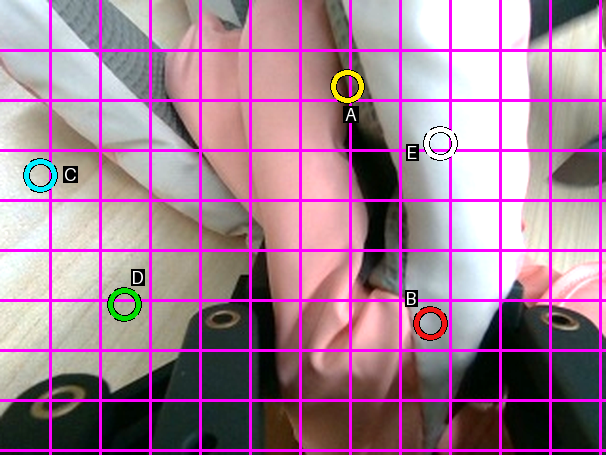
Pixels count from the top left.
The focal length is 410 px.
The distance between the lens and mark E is 2 in.
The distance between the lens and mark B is 3 in.
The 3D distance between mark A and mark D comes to 3 in.
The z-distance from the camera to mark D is 4 in.
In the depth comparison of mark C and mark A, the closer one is mark A.
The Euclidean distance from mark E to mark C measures 4 in.
